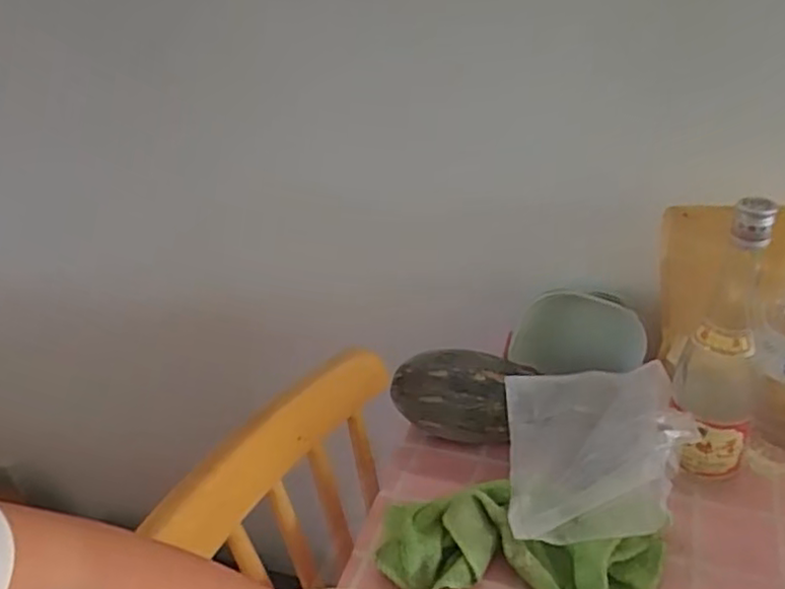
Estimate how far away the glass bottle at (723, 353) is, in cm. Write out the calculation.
Opposite edges: (741, 198), (704, 476)
True span ≈ 24.3 cm
Apparent span = sqrt((741 - 704)^2 + (476 - 198)^2) = 280 px
Focal length ≈ 690 px
Depth = focal length * true span / apparent span = 690 * 24.3 / 280 = 59.9 cm
